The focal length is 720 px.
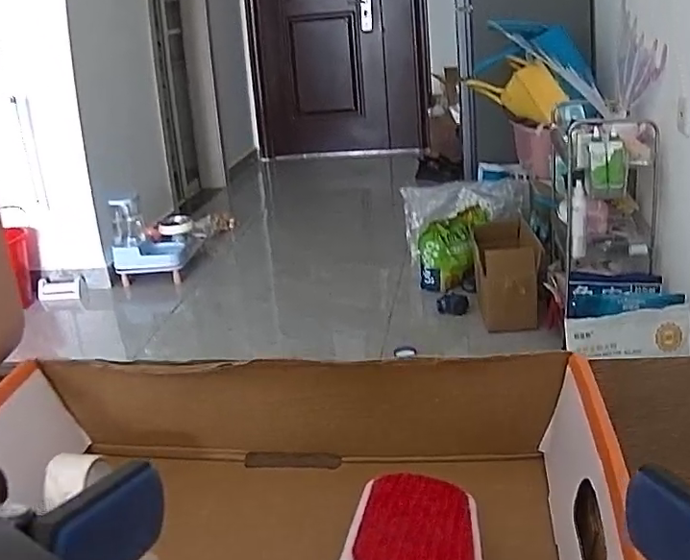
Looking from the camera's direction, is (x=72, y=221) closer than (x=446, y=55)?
Yes

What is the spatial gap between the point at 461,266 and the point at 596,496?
220.8cm

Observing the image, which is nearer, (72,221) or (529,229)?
(529,229)

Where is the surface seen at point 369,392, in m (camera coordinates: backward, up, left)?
(-0.396, -0.062, -0.013)

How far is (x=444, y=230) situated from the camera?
2.498 meters

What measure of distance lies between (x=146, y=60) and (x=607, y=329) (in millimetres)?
2587

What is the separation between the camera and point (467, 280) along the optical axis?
248.8 centimetres

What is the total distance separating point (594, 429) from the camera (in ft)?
1.019

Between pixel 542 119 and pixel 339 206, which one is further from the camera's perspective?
pixel 339 206

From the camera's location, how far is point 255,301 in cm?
266.4

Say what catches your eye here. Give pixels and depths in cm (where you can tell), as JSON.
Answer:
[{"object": "tape roll", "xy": [71, 477]}, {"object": "brush", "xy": [417, 545], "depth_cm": 26.5}]

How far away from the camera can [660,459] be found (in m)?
0.382

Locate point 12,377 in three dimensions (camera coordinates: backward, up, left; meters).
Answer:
(-0.396, -0.057, 0.201)

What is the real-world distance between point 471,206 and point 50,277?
1.781 m

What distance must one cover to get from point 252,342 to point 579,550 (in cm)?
209.4

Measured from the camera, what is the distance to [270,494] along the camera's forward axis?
1.284ft

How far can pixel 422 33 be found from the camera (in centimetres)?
441.6

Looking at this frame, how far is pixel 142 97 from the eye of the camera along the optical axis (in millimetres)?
3242
